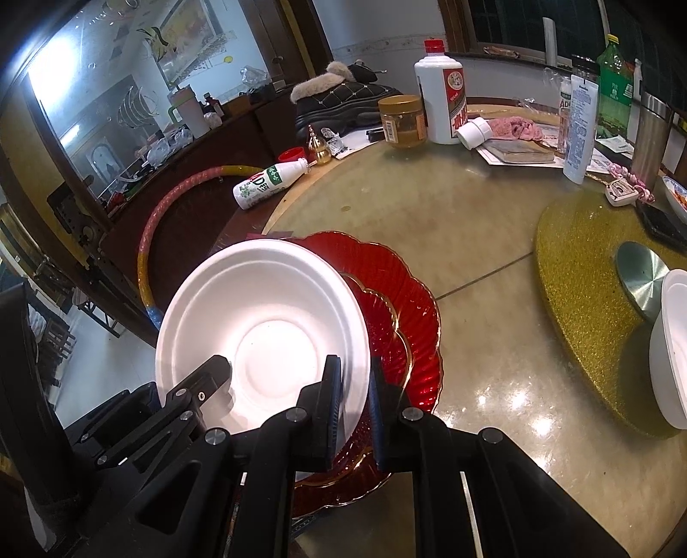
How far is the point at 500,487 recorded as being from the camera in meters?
0.045

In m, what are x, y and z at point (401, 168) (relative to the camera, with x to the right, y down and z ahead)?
(0.083, -0.202, 0.384)

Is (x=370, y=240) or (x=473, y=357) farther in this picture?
(x=370, y=240)

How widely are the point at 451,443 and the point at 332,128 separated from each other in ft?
1.911

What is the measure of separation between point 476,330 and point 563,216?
19.0 centimetres

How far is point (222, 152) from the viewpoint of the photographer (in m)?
0.948

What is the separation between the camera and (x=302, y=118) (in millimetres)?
476

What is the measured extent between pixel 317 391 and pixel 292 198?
39.4cm

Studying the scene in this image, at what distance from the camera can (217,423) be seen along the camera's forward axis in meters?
0.138

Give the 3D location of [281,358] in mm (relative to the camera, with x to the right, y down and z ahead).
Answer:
(-44, 41, 163)

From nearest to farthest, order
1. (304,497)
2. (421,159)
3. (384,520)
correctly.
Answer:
(304,497) < (384,520) < (421,159)

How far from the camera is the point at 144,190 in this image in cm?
73.4

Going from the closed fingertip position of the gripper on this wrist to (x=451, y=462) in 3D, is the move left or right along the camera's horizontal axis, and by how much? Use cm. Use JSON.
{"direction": "right", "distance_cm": 2.6}

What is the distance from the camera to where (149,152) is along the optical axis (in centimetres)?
72.3

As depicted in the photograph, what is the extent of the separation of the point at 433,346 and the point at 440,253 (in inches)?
6.26

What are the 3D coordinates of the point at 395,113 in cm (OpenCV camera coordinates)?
(6.9, -27.7, 33.0)

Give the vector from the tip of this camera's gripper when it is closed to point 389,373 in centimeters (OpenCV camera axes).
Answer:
(2.2, 1.0, 2.1)

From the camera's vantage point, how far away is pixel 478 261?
0.818 ft

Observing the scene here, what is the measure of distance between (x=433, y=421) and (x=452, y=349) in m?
0.145

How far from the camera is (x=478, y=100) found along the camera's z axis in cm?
58.6

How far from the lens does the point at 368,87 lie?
1.492 feet

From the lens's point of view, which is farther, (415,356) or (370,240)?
(370,240)

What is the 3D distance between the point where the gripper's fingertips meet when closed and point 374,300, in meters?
0.062

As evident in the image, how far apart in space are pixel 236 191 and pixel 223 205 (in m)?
0.710

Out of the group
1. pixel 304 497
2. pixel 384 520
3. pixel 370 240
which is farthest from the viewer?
pixel 370 240

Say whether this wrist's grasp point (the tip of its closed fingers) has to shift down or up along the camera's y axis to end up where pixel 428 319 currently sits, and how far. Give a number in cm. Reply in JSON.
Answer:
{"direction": "up", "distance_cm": 2.2}

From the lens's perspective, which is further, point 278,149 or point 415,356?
point 278,149
